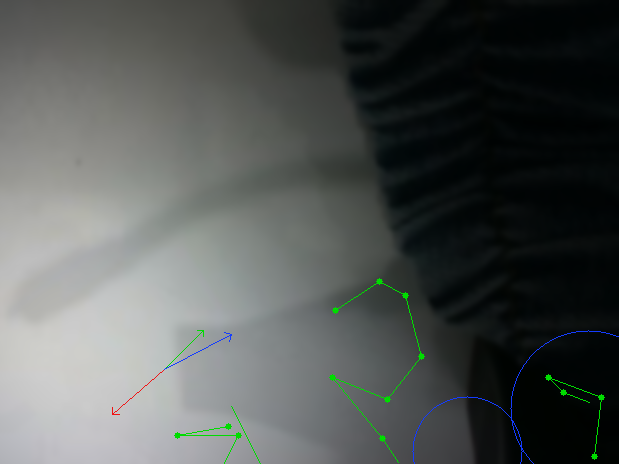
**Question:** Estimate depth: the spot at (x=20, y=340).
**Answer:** Around 118 millimeters.

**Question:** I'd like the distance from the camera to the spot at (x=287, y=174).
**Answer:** Depth: 109 millimeters.

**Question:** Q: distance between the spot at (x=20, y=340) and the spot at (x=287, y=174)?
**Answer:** Approximately 63 millimeters.

